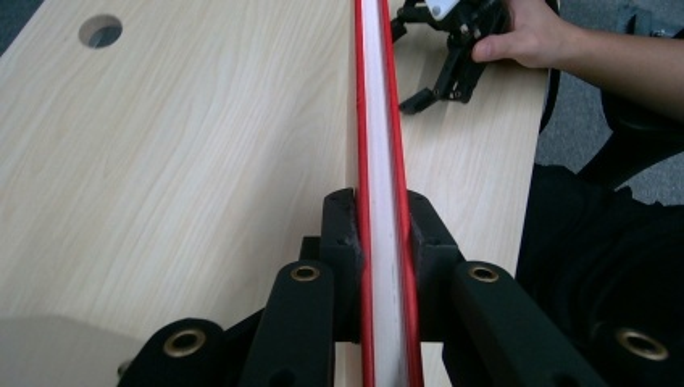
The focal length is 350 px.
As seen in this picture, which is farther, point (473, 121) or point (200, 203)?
point (473, 121)

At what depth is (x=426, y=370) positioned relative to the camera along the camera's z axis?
0.307 metres

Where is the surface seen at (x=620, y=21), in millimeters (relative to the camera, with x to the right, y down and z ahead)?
(998, -617, 1246)

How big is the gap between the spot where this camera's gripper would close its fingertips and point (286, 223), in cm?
24.0

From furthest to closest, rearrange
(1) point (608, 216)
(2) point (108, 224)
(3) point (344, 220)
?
(1) point (608, 216) → (2) point (108, 224) → (3) point (344, 220)

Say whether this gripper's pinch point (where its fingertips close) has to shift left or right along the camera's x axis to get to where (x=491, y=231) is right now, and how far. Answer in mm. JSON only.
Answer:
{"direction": "right", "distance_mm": 138}

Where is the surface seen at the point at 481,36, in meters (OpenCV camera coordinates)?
(0.126, -0.142, 0.313)

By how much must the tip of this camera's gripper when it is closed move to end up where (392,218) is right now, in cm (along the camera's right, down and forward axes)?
(0.3, -0.1, -2.8)

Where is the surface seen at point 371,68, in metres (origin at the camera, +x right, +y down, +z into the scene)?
(0.009, -0.039, 0.109)

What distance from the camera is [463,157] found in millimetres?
369

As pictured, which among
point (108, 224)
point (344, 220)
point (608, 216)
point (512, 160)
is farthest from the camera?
point (608, 216)

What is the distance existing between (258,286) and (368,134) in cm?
26.5

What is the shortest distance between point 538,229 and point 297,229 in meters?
0.308

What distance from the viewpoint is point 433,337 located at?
0.081 metres

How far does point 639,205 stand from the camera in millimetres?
442

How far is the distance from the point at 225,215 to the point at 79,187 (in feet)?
0.495

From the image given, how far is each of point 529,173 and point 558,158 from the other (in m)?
0.891

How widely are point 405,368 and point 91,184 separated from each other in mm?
388

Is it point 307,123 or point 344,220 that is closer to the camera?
point 344,220

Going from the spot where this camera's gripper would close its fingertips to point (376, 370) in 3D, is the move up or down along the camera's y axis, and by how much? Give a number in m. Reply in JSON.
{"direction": "down", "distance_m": 0.029}

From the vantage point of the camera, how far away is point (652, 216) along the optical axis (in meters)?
0.417

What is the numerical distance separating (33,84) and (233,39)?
0.223 meters

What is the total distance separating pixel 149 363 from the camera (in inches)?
2.09

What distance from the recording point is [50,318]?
31.0 centimetres

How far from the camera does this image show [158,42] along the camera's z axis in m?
0.404

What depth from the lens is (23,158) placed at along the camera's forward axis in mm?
357
